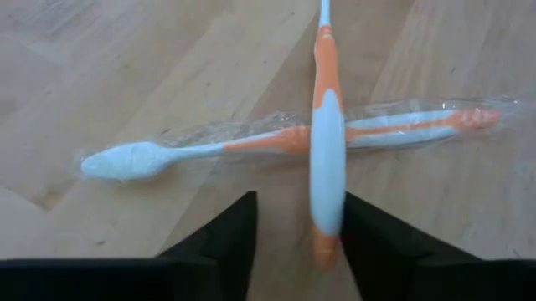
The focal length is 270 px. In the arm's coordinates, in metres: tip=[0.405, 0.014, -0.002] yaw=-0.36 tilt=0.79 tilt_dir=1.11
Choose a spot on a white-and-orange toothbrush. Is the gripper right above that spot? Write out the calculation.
White-and-orange toothbrush: pixel (328, 141)
Spot straight below the gripper: (293, 202)
Error right in the picture ≈ 0.011 m
Error up in the picture ≈ 0.018 m
Picture right, in the arm's axes = (cos(yaw), sin(yaw)) = (cos(-0.36), sin(-0.36)) = (0.936, -0.352)
Picture up, in the arm's axes = (-sin(yaw), cos(yaw)) = (0.352, 0.936)
Move = error right × picture right + error up × picture up = 0.011 × (0.936, -0.352) + 0.018 × (0.352, 0.936) = (0.017, 0.013) m
Target = tip + move = (0.405, 0.014) + (0.017, 0.013) = (0.422, 0.027) m
Length of the move = √(0.017² + 0.013²) = 0.021 m
Lined up (within 0.02 m)? 0.021 ≥ 0.02, so no
